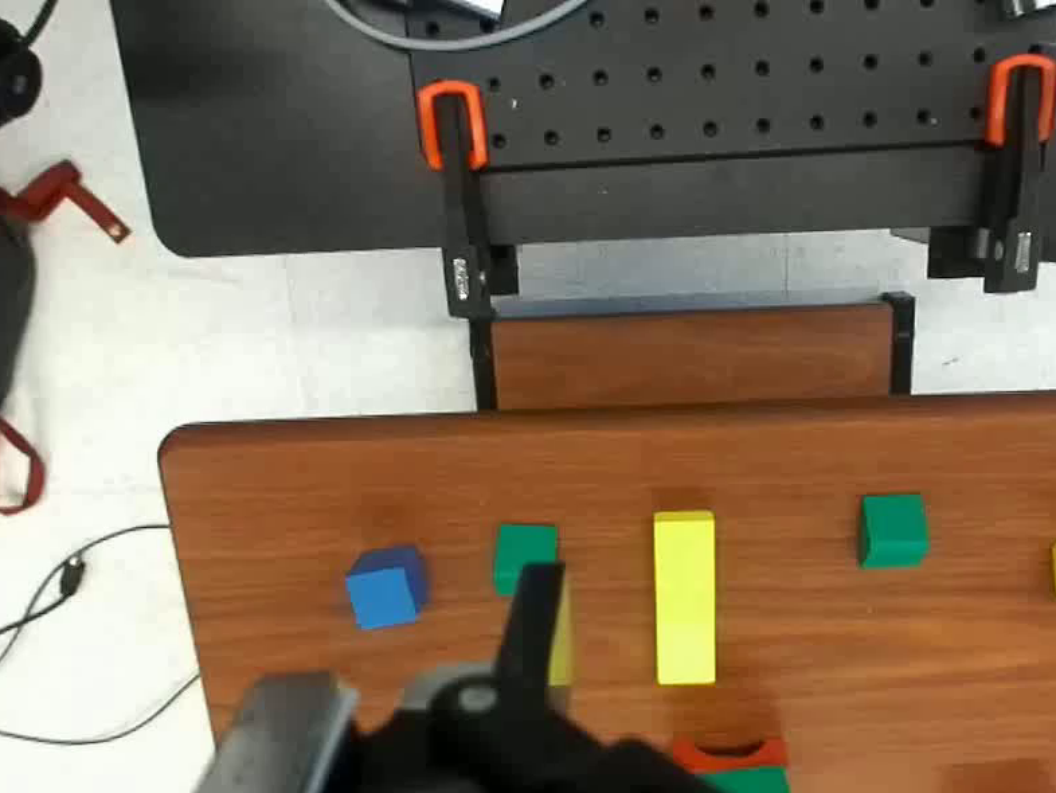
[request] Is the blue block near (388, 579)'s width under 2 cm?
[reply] No
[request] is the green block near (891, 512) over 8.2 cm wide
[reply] No
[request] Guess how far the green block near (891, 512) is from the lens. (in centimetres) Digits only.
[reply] 48.6
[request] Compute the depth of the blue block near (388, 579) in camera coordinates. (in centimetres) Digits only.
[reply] 47.2
